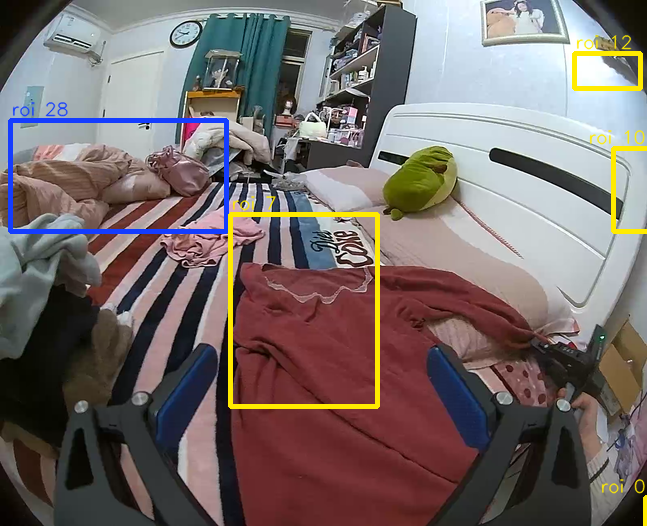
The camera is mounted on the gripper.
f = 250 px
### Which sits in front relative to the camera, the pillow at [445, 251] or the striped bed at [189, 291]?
the striped bed

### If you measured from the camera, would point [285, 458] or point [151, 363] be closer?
point [285, 458]

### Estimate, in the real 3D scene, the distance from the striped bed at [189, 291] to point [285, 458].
0.327 m

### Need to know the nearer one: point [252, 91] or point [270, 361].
point [270, 361]

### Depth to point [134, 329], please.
0.286 m

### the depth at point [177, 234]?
0.494 m

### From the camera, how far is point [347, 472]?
0.185 m

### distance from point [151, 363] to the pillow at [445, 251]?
0.621 m

